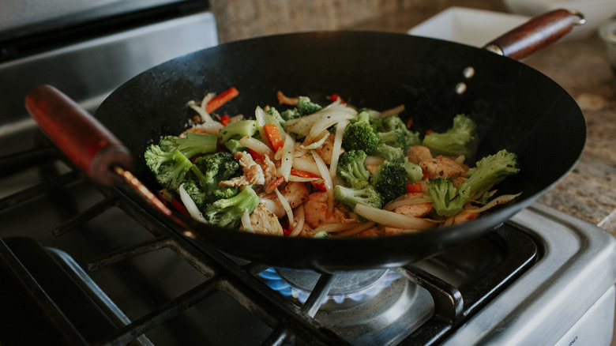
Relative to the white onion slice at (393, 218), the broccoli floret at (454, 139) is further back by 7.1 centimetres.
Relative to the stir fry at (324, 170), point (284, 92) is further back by 8.8 centimetres.
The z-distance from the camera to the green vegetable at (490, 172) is 47.7 centimetres.
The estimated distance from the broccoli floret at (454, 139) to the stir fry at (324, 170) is 10.8 centimetres.
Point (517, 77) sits 50.7 centimetres from the camera.
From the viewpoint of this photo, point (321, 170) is 50.8 centimetres away.
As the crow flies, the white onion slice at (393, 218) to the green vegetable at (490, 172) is 7.5 centimetres.
